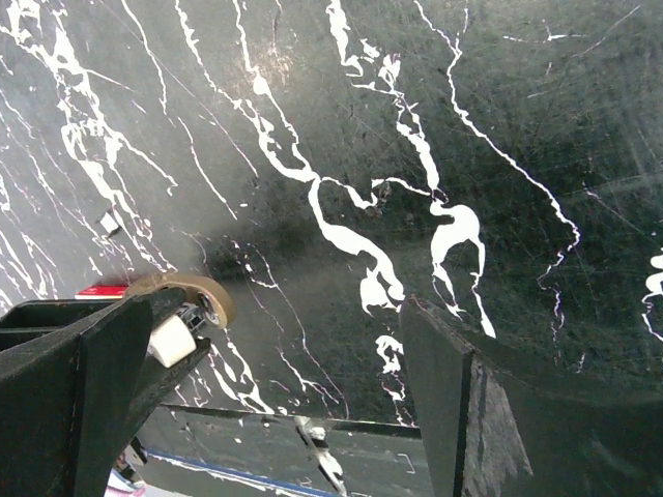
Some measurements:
Query: Give me the range from the camera to pixel (60, 389). (Unit: mm) Just the number.
Result: 88
Query: Along the camera's depth axis, how much farther is pixel (126, 40) than pixel (451, 171), in mm? Just the number.
Result: 40
Query: depth check: pixel (334, 326) beyond pixel (35, 233)?
Result: no
Query: Depth to pixel (545, 472), please. (Unit: mm) Just the number.
Result: 69
